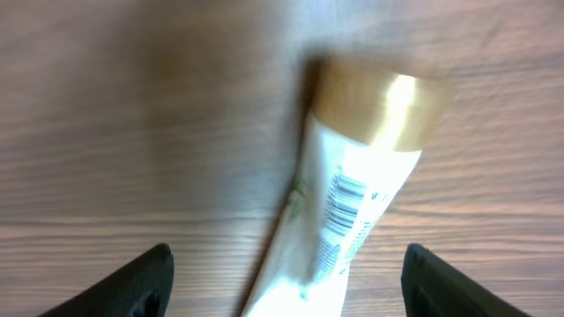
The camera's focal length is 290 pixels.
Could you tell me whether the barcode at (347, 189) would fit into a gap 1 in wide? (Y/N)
Y
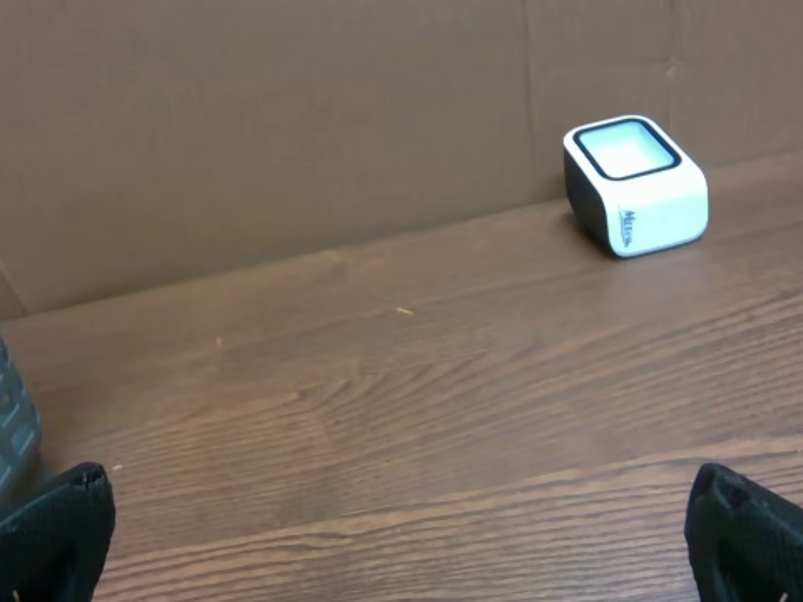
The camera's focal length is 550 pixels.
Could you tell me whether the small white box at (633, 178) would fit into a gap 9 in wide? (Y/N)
Y
